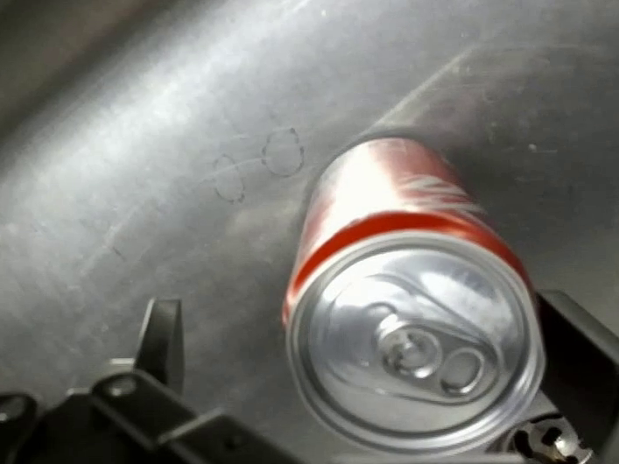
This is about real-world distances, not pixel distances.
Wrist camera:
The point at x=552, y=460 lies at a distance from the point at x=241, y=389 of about 11.5 cm.
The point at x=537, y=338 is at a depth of 13.6 cm.
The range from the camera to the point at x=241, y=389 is 25.0 cm.
